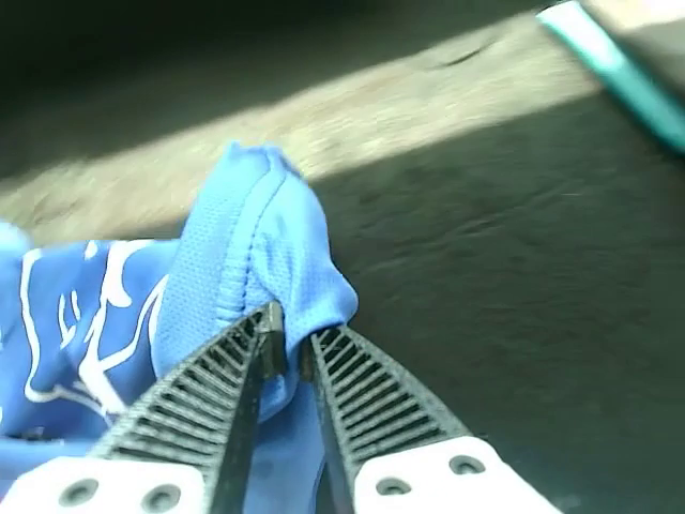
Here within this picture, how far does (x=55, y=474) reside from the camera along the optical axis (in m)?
0.073

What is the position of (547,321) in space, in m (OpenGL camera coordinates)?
(0.120, -0.040, -0.270)

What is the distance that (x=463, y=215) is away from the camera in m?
0.296

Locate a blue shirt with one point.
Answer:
[247, 258]

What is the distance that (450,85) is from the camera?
33.1 cm

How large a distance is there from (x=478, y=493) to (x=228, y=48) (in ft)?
1.150

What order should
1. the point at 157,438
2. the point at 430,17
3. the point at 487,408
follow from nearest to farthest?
1. the point at 157,438
2. the point at 487,408
3. the point at 430,17

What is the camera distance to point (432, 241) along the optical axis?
29.2cm

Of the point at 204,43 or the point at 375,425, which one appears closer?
the point at 375,425

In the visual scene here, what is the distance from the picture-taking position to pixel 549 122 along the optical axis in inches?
12.24

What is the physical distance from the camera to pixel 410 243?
29.3 centimetres

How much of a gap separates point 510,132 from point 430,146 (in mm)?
51

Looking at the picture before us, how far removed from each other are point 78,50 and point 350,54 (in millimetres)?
200

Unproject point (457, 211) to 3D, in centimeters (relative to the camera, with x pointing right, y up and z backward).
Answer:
(7.7, 2.3, -29.7)

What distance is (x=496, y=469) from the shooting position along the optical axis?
78 mm

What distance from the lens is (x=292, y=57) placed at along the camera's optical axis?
35.2 centimetres

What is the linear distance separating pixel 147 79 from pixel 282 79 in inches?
3.81

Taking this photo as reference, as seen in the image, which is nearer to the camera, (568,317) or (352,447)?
(352,447)
